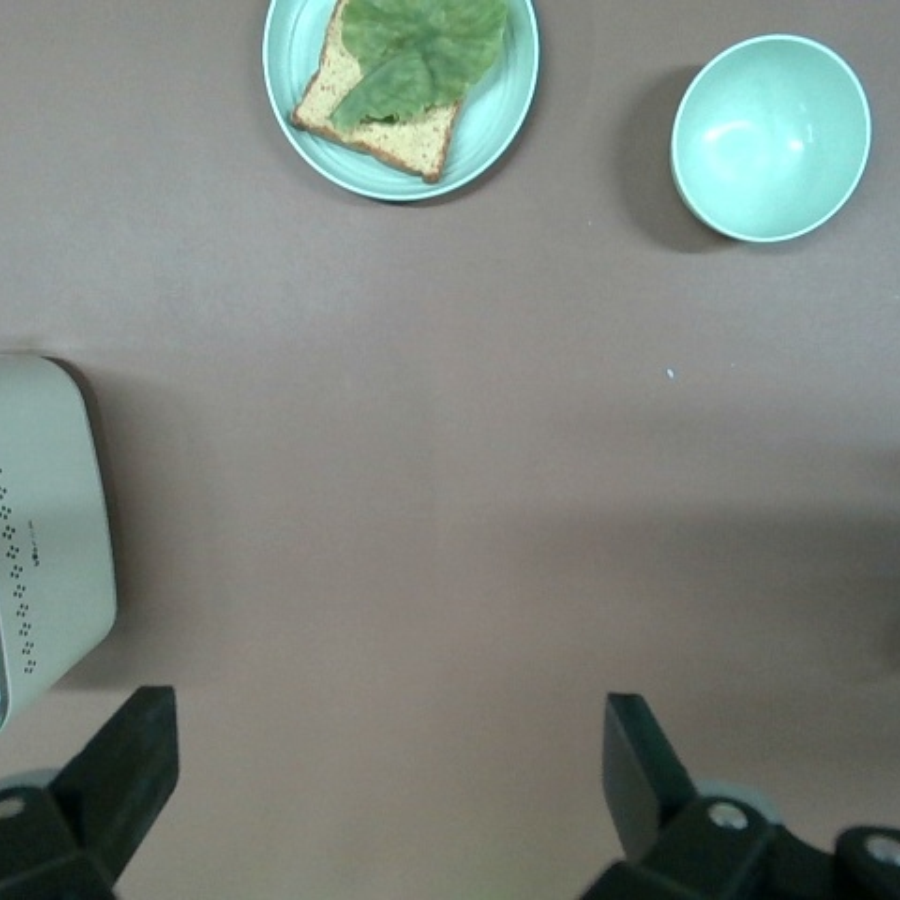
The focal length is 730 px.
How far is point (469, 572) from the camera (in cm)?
61.2
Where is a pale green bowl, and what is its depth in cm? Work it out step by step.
Location: (771, 130)
Endpoints: (674, 137), (870, 137)
Size in pixels = 870 - 674 = 196 px
Actual size ~ 13.2 cm
Depth = focal length * actual size / size in pixels = 730 * 13.2 / 196 = 49.2 cm
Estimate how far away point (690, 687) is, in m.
0.625
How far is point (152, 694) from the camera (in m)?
0.146
